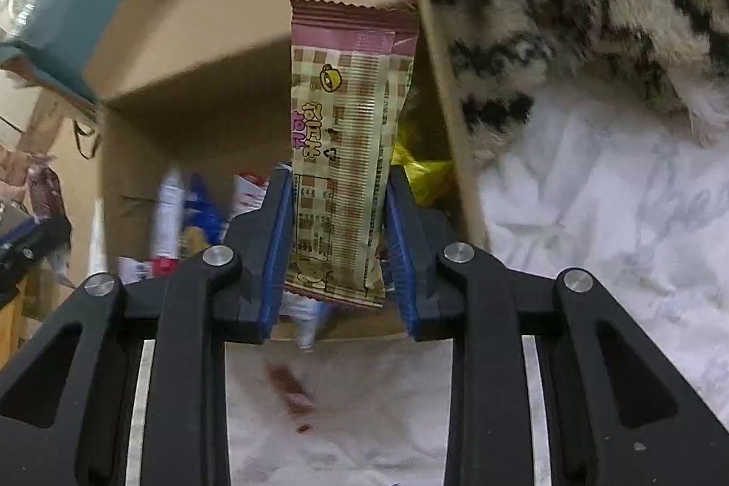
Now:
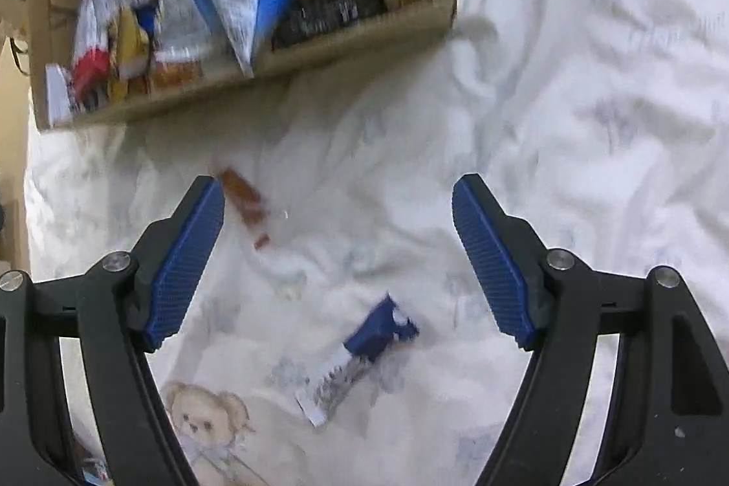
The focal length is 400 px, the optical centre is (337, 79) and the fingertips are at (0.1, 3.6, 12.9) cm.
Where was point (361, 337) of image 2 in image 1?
out of view
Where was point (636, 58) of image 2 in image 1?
[651, 323]
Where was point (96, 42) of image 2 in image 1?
[169, 253]
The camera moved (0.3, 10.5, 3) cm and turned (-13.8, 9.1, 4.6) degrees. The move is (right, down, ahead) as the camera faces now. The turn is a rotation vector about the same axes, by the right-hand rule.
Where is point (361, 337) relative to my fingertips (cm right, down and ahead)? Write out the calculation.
Same point in image 1: out of view, so can't triangulate
Depth by eye ≈ 18.1 cm
Right of the camera ≈ 1.3 cm
Down from the camera ≈ 13.8 cm
Offset = (right, down, depth) - fingertips = (1.3, 13.8, 18.1) - (0.1, 3.6, 12.9) = (1.2, 10.2, 5.2) cm
Between the fingers? no
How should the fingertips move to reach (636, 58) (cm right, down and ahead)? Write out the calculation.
Same point in image 1: (651, 323)
Lens distortion: too large to triangulate
Depth by eye ≈ 18.2 cm
Right of the camera ≈ 17.2 cm
Down from the camera ≈ -1.2 cm
Offset = (right, down, depth) - fingertips = (17.2, -1.2, 18.2) - (0.1, 3.6, 12.9) = (17.1, -4.8, 5.3) cm
Between the fingers? no
